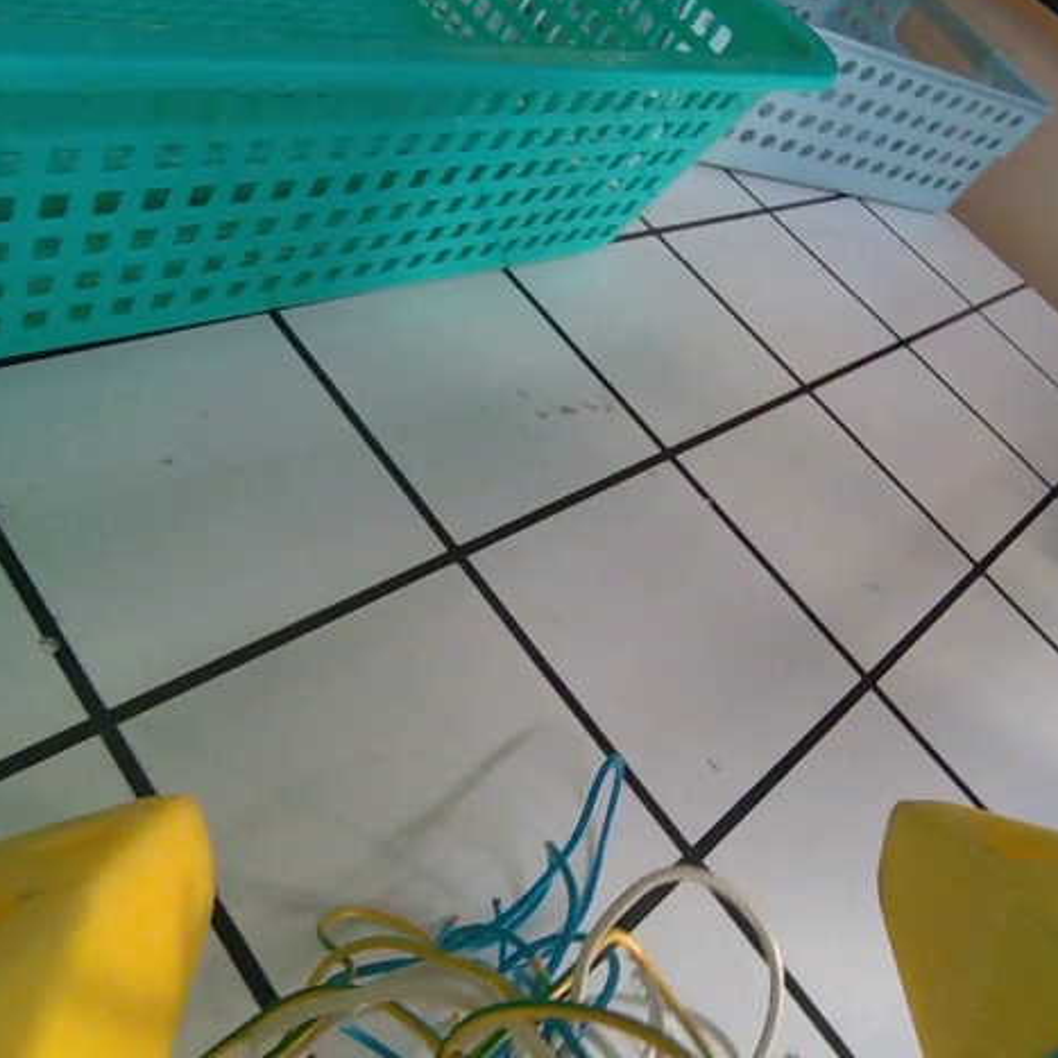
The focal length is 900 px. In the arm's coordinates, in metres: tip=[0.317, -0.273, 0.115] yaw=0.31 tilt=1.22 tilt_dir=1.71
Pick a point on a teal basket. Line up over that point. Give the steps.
Teal basket: pixel (64, 157)
Spot straight below the gripper: (321, 1034)
Error right in the picture ≈ -0.088 m
Error up in the picture ≈ 0.131 m
Picture right, in the arm's axes = (cos(yaw), sin(yaw)) = (cos(0.31), sin(0.31)) = (0.952, 0.305)
Picture up, in the arm's axes = (-sin(yaw), cos(yaw)) = (-0.305, 0.952)
Move = error right × picture right + error up × picture up = -0.088 × (0.952, 0.305) + 0.131 × (-0.305, 0.952) = (-0.124, 0.098) m
New position = tip + move = (0.317, -0.273) + (-0.124, 0.098) = (0.193, -0.175) m
Length of the move = √((-0.124)² + 0.098²) = 0.158 m
Lined up before moving (within 0.02 m)? 0.158 ≥ 0.02, so no
